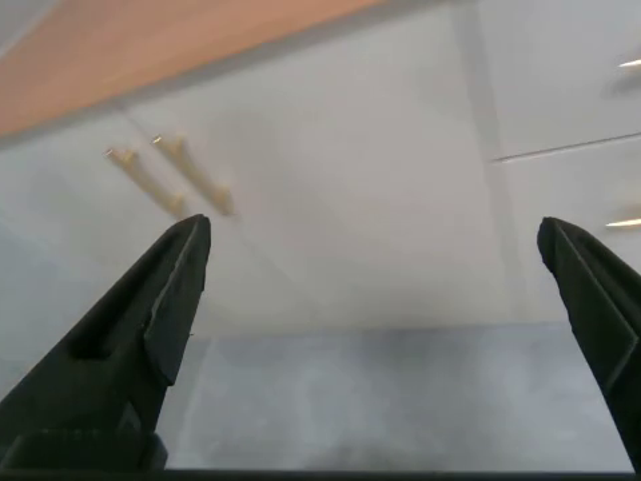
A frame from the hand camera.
In camera coordinates, the spot at [398, 390] has a depth of 91.8 centimeters.
The depth of the spot at [437, 152] is 47.7 centimeters.
Comparing how far the spot at [596, 413] and the spot at [393, 226] are from the camera, the farther is the spot at [596, 413].
Comparing how far the spot at [432, 63] and the spot at [470, 191] are from the camera, the farther is the spot at [470, 191].
The vector from the spot at [596, 413] to the spot at [432, 63] has a length of 69.3 centimeters.
